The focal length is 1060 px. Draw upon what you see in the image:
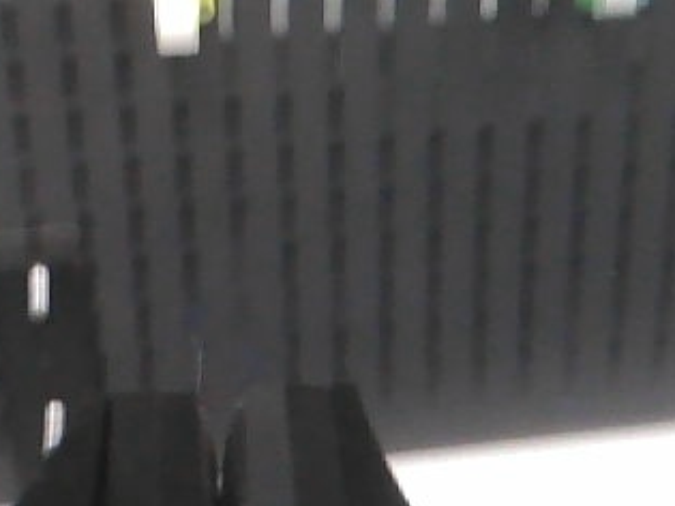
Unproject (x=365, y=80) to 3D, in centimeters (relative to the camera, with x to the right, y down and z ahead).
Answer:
(0.8, -5.2, 32.1)

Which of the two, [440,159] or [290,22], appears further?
[440,159]

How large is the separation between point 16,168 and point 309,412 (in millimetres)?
226

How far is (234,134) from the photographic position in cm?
31.8

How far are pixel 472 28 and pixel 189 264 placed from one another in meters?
0.11

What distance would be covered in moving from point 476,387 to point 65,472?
28.4 centimetres

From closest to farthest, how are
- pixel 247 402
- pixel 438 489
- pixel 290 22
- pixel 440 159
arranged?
pixel 247 402, pixel 290 22, pixel 440 159, pixel 438 489

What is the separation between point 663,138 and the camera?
13.82 inches

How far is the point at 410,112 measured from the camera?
1.077 ft

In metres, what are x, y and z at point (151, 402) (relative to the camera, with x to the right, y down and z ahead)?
(-0.019, 0.015, 0.108)

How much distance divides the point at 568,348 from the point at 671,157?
72mm

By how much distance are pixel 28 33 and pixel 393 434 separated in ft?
0.59

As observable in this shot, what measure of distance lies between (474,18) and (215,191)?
0.09 m

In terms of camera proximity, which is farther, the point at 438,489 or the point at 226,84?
the point at 438,489

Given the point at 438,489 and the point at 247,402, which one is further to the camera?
the point at 438,489

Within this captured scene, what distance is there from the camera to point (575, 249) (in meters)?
0.36

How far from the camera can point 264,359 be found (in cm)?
34.8

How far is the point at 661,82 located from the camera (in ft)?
1.13

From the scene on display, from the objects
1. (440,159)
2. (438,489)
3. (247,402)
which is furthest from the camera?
(438,489)

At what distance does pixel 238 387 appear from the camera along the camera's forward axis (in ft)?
1.15

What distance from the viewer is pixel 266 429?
0.10 m

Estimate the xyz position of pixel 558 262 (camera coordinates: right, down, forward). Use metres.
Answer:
(0.072, 0.003, 0.359)

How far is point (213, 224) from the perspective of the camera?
327 mm
